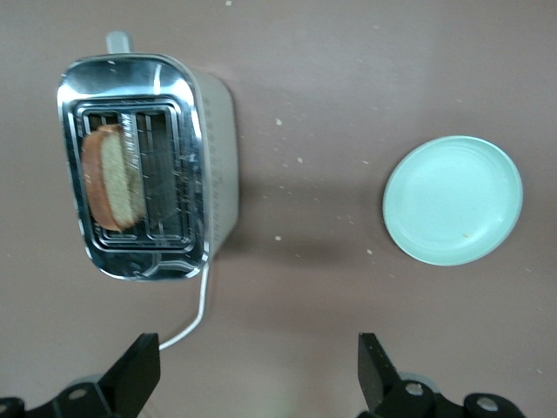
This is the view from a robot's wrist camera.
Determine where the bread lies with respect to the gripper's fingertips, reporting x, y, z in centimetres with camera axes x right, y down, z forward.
[-15.7, -10.1, 16.6]

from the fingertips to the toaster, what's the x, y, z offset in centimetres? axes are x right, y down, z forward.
[-9.9, -16.5, 17.5]

